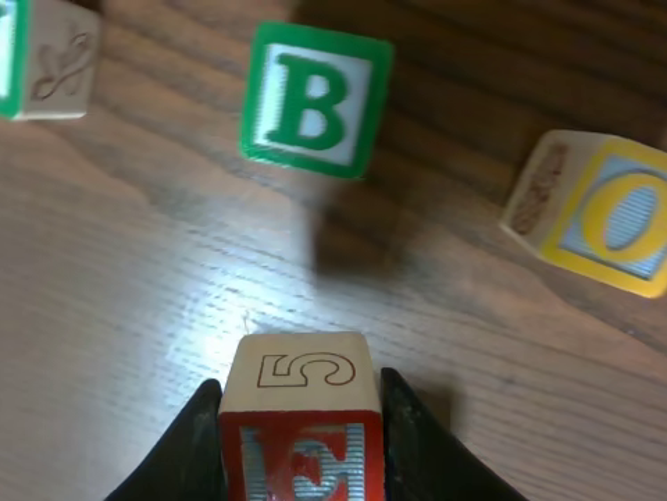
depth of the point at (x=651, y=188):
0.101 metres
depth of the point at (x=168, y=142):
0.133 metres
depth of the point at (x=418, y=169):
0.132 metres
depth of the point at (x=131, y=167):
0.136 metres
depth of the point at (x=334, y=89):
0.098 metres
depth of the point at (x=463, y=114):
0.127 metres
